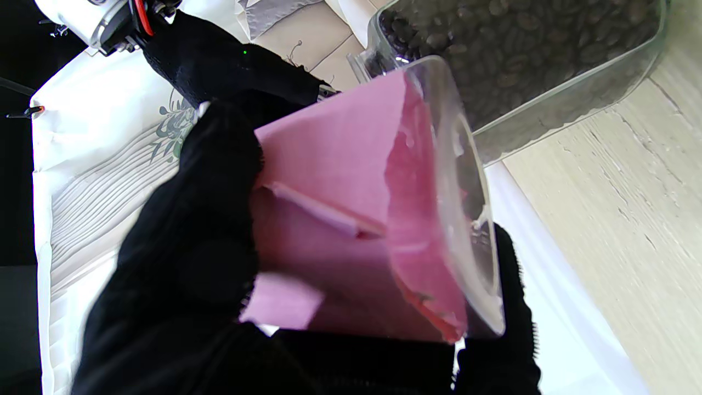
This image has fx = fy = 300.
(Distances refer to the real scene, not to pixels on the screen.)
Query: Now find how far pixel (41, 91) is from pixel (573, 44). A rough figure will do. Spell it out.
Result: One hundred sixty-six centimetres.
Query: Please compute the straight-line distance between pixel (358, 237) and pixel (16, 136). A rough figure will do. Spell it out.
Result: Three hundred four centimetres.
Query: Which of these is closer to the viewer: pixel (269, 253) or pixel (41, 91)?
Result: Pixel (269, 253).
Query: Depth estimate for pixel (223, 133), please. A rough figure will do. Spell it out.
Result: Seven centimetres.
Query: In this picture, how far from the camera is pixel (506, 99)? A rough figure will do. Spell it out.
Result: Fifteen centimetres.
